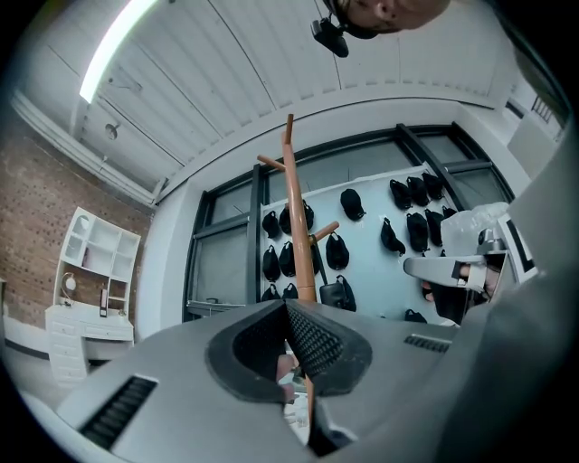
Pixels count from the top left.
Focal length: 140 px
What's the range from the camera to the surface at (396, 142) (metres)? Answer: 1.115
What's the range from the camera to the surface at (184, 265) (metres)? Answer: 1.300
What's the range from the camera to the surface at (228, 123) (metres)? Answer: 1.231
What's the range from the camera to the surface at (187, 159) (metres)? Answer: 1.540
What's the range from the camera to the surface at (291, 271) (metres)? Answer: 0.954
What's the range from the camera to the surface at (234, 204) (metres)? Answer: 1.636
